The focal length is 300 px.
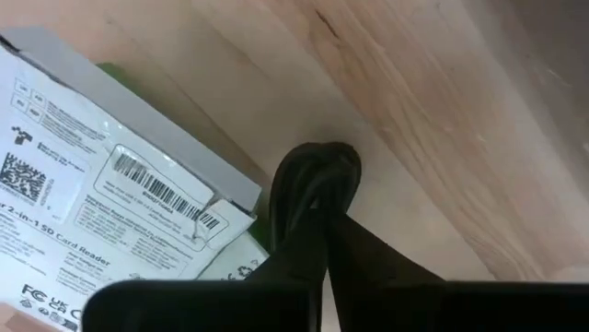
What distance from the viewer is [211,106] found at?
112mm

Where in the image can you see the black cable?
(310,188)

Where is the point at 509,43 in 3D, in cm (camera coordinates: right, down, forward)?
(6.6, -3.8, 9.1)

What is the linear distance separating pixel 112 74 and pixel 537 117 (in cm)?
14.9

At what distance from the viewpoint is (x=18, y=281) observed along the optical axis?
0.394 ft

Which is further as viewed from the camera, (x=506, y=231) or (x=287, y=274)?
(x=506, y=231)

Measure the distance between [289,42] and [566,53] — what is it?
0.085 meters

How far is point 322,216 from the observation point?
3.81 inches

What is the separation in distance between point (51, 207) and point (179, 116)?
5.2 cm

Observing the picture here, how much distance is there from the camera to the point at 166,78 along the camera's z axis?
0.358 ft

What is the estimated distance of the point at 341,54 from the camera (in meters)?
0.098

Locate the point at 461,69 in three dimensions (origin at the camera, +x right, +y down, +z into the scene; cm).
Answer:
(5.4, -3.2, 9.7)

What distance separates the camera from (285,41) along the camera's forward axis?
0.324ft

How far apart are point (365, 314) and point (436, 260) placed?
0.276 feet

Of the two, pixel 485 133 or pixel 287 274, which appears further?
pixel 485 133

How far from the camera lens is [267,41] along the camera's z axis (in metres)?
0.099

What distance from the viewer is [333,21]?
0.094 metres

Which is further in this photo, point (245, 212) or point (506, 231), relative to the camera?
point (506, 231)
